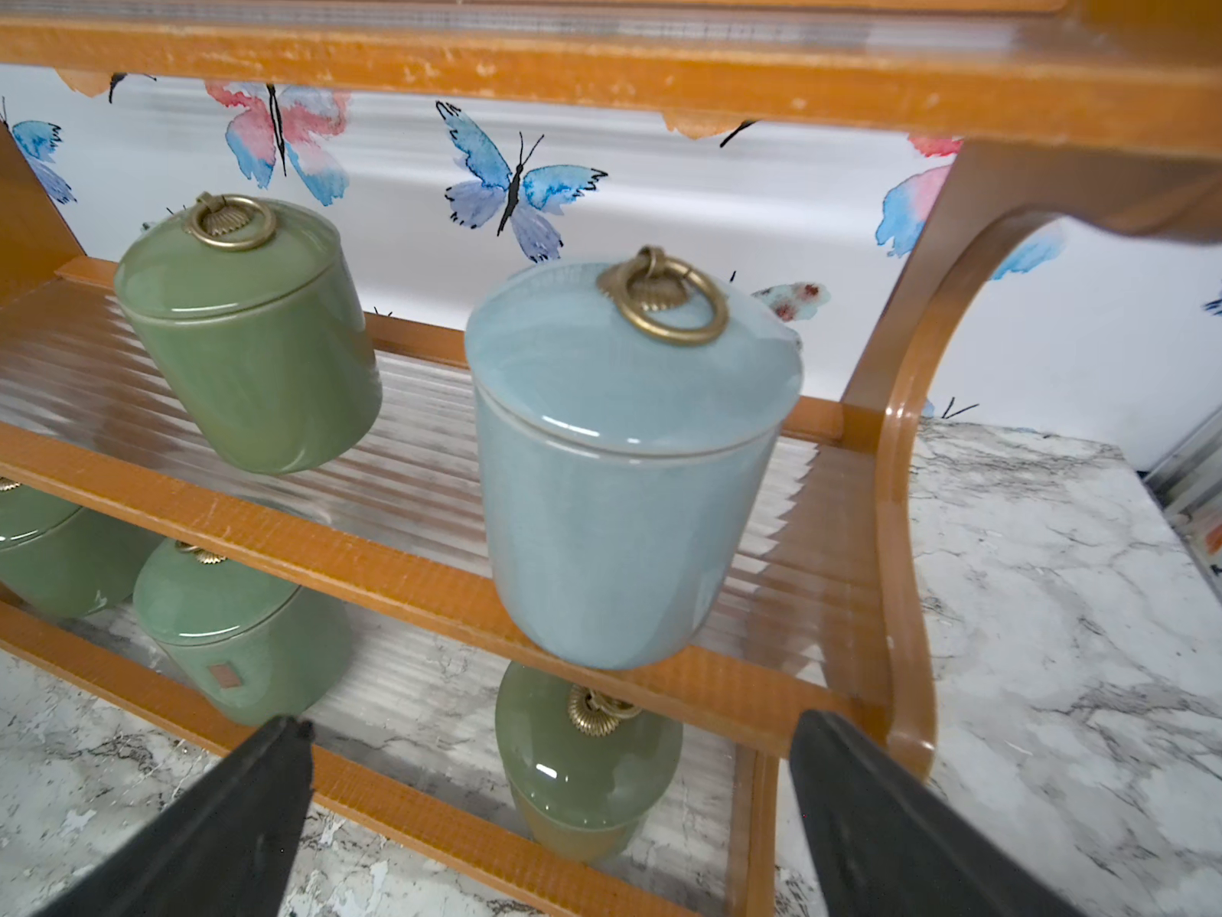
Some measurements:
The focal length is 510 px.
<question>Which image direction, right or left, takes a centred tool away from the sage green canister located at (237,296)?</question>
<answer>Right</answer>
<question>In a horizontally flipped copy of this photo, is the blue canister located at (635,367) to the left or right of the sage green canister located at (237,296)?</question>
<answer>Left</answer>
